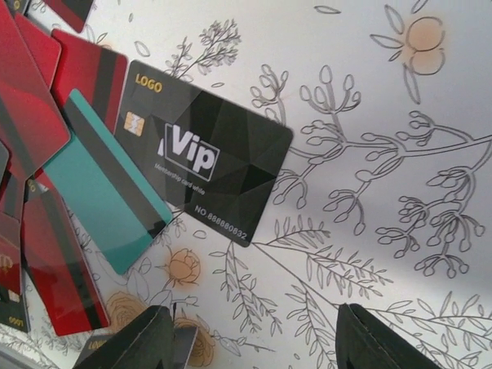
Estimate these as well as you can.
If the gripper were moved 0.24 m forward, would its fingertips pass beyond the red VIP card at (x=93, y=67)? yes
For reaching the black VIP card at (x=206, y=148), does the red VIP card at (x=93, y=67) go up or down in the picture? down
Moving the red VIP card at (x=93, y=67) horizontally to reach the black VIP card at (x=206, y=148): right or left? right
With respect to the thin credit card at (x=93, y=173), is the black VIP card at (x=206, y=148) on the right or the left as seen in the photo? right
